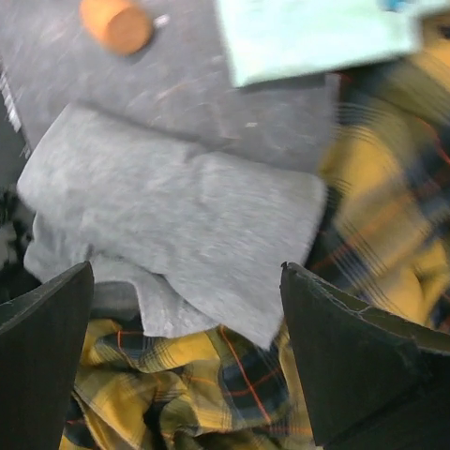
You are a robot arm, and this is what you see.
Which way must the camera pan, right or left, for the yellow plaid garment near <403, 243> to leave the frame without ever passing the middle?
left

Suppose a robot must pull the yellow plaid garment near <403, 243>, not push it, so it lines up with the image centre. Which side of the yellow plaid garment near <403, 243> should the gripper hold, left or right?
left

